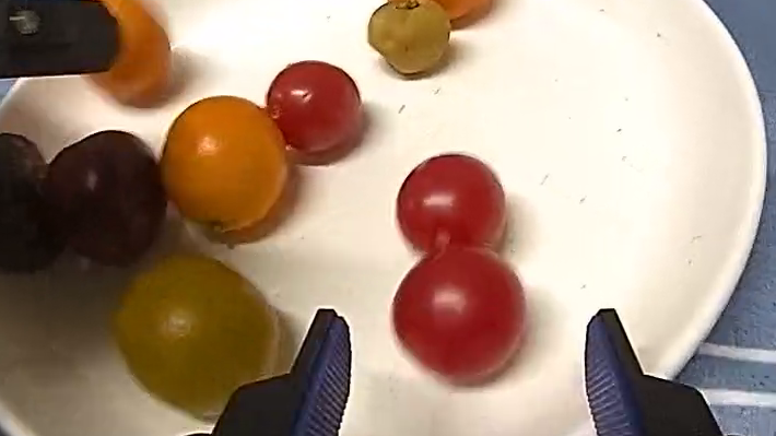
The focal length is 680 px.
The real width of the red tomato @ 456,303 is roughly 3 cm.
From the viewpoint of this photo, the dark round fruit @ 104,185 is 17 cm away.
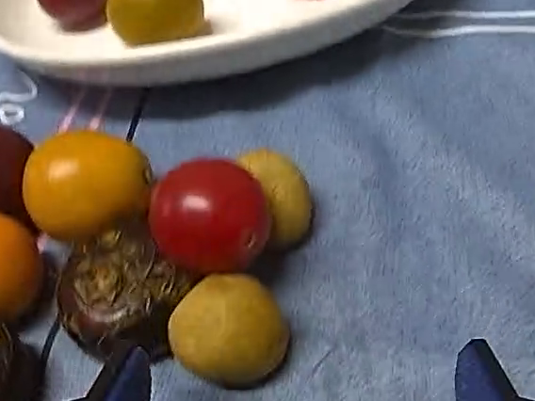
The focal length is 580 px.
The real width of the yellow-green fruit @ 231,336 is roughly 3 cm.
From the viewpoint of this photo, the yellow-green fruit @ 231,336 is 13 cm away.
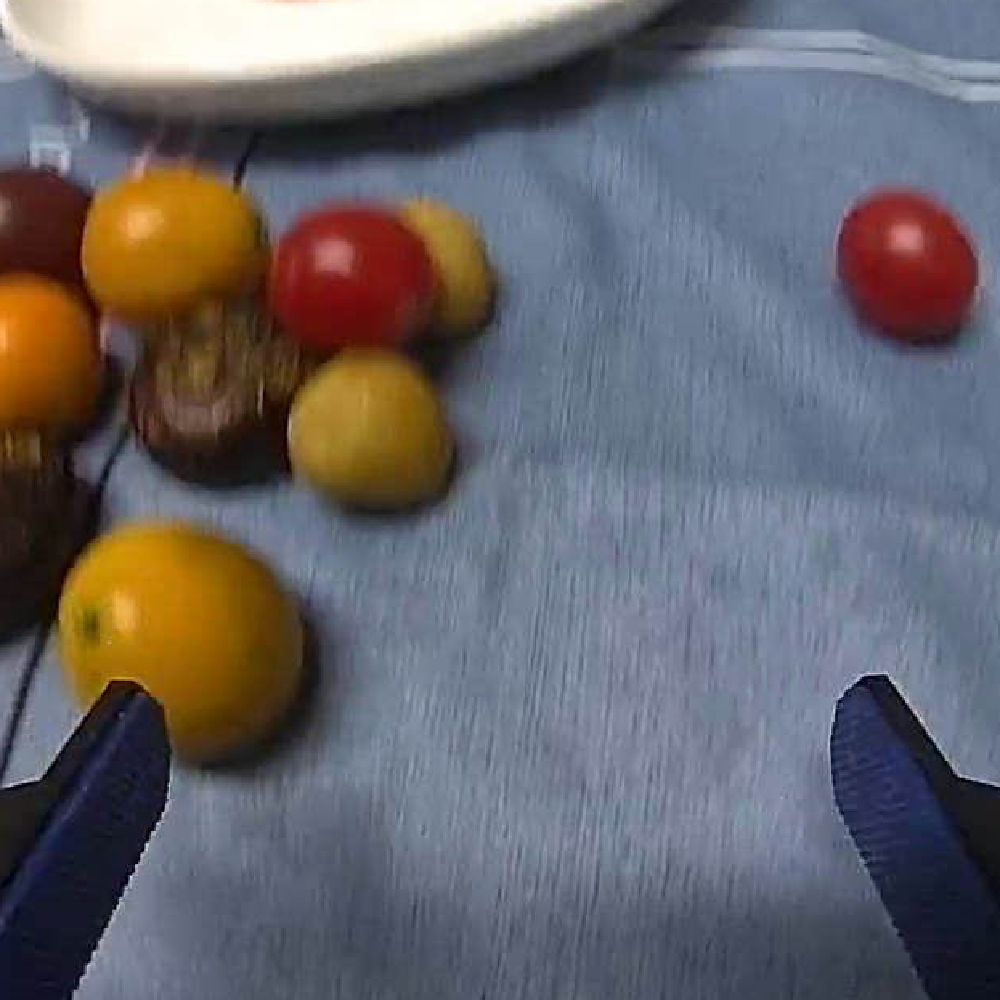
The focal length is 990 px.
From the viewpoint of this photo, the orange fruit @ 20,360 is 18 cm away.
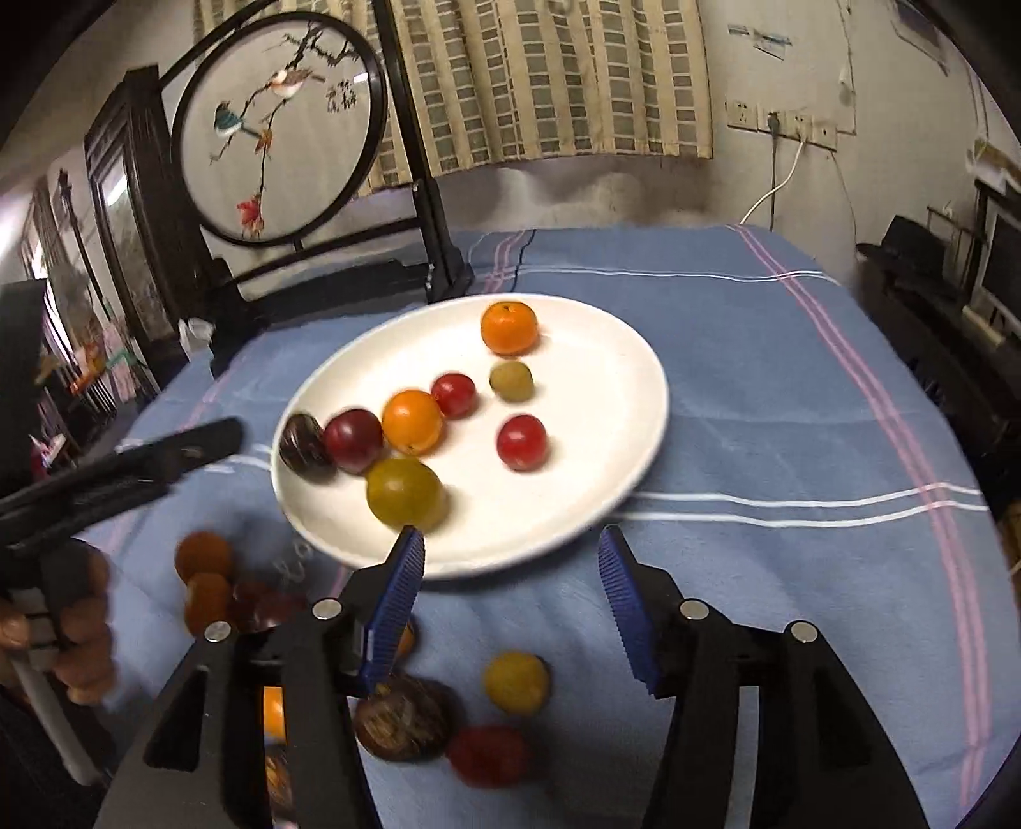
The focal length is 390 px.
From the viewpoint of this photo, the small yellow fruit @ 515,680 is 13 cm away.
